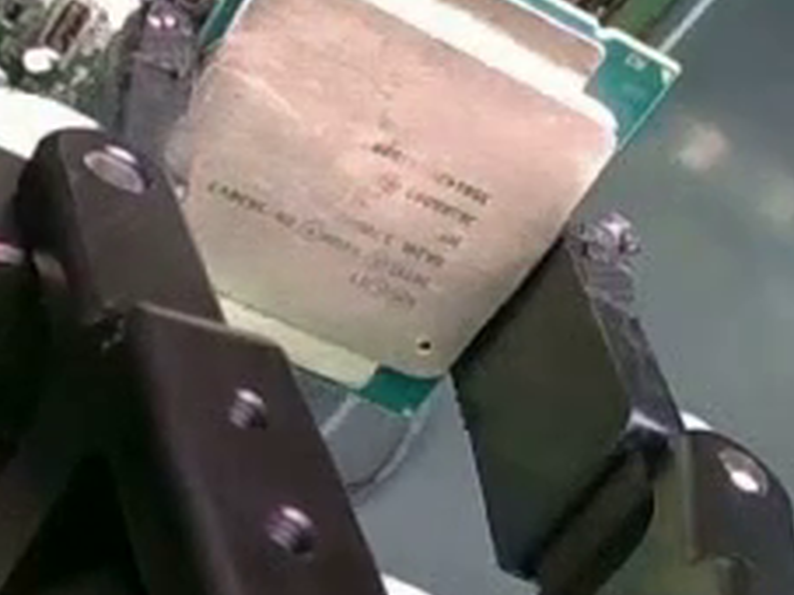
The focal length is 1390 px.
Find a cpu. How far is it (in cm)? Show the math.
Position in the image: (407, 180)
Edge pixels: (201, 56), (547, 246)
Apparent size = √((547 - 201)² + (246 - 56)²) = 395 px
Actual size ≈ 4.3 cm
Depth = focal length × actual size / apparent size = 1390 × 4.3 / 395 = 15.1 cm
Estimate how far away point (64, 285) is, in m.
0.10
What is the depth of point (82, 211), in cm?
10.7
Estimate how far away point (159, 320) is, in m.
0.09
